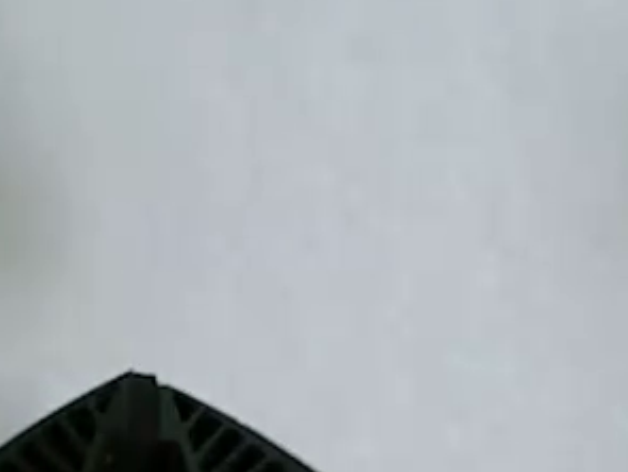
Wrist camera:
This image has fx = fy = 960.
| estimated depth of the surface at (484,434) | 16.4 cm |
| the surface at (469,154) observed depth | 15.7 cm |
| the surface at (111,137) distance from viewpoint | 15.1 cm |
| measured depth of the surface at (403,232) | 15.7 cm |
